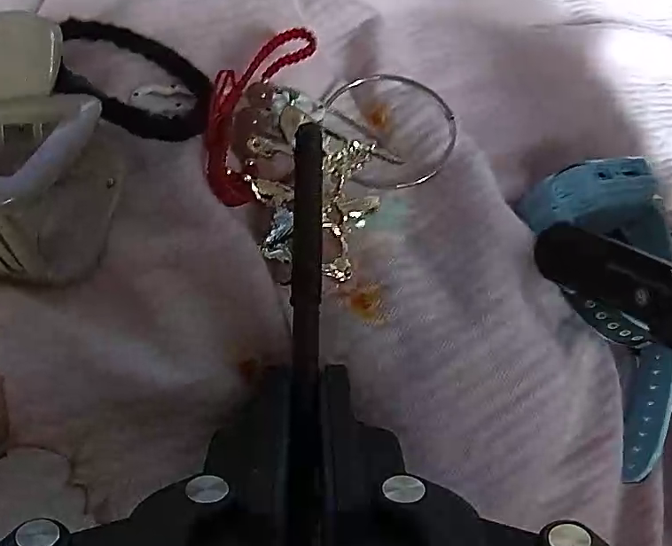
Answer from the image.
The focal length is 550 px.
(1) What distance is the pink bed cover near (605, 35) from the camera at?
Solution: Around 256 millimetres.
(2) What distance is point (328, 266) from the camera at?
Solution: Around 141 millimetres.
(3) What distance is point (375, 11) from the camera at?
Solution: Around 201 millimetres.
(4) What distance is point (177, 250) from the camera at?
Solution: Around 125 millimetres.
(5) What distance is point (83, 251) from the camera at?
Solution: Around 114 millimetres.
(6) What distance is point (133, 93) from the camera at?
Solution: Around 153 millimetres.
